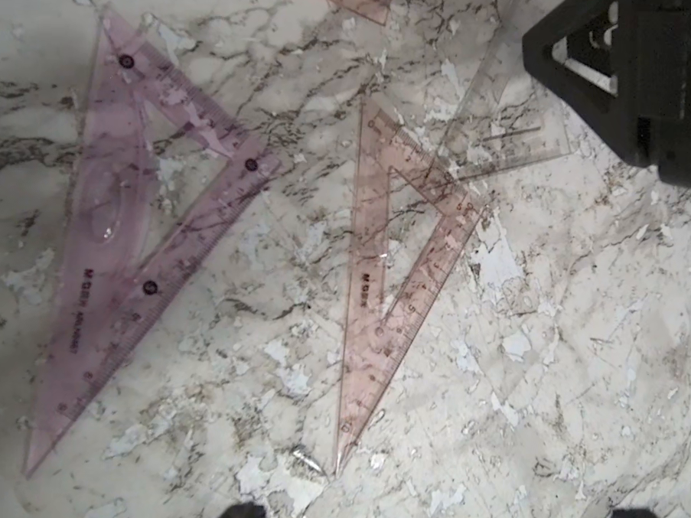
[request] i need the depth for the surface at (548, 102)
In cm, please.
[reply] 23.8 cm.
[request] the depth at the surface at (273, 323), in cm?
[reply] 19.3 cm.
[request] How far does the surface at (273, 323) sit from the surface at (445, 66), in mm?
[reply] 125 mm.
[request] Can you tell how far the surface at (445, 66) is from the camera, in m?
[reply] 0.219 m.
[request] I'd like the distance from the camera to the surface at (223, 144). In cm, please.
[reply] 18.8 cm.
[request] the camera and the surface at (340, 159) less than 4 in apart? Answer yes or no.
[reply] No.
